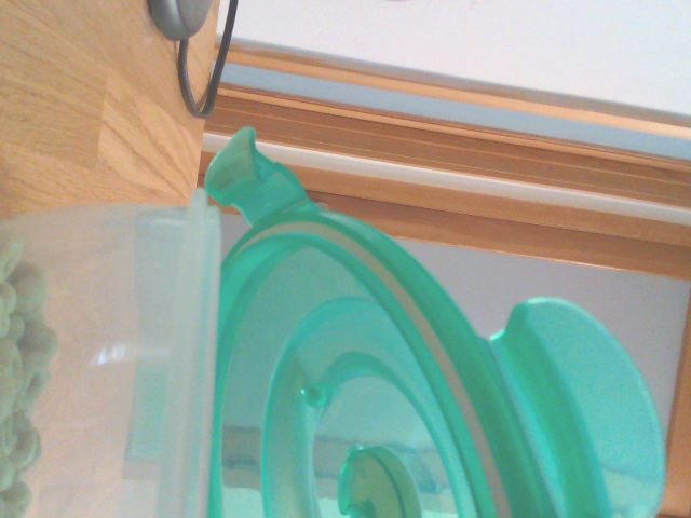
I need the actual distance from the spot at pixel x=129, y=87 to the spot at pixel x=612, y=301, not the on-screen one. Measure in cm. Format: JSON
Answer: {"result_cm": 158.2}
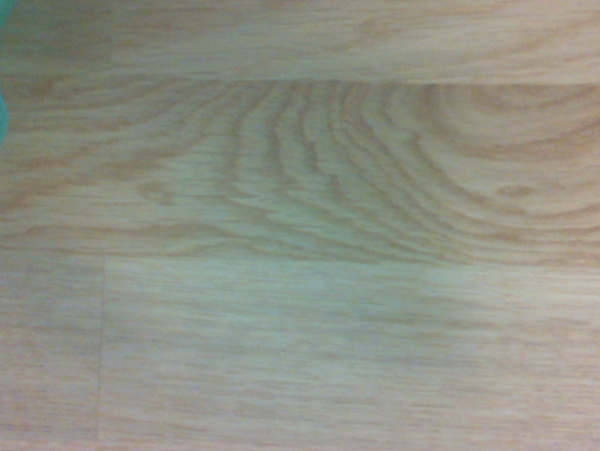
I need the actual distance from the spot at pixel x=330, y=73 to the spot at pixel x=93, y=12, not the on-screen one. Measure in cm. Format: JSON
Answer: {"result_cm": 6.5}
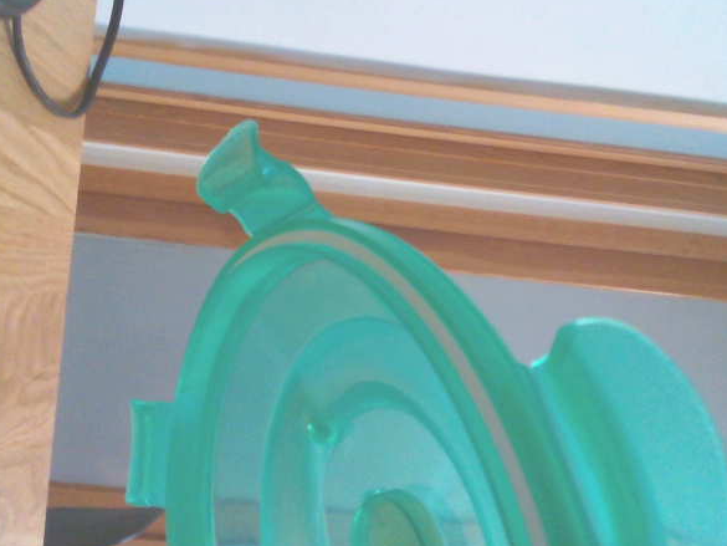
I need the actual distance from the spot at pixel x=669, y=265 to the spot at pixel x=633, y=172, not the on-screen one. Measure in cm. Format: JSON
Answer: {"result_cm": 25.6}
